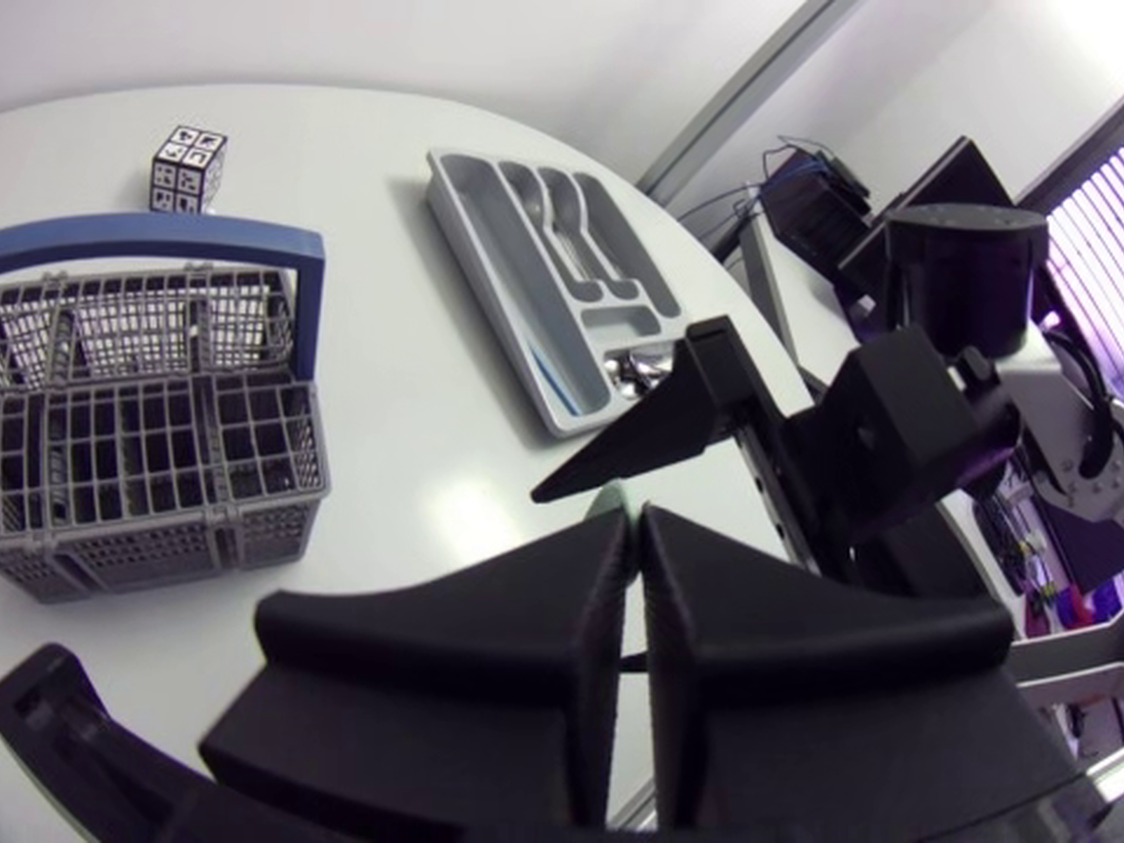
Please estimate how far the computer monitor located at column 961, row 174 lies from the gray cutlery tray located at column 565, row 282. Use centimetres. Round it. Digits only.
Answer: 93
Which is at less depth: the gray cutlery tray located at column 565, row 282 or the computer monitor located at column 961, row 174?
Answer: gray cutlery tray
